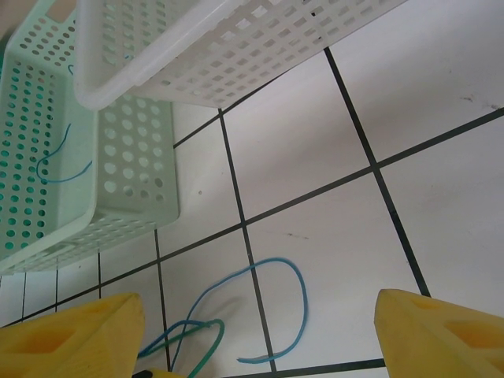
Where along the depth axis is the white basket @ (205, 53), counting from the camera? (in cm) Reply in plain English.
Somewhere near 17.3 centimetres.

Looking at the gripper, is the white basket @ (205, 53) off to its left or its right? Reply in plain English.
It's left for the white basket @ (205, 53).

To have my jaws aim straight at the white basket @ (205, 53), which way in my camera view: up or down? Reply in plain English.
Camera frame says up.

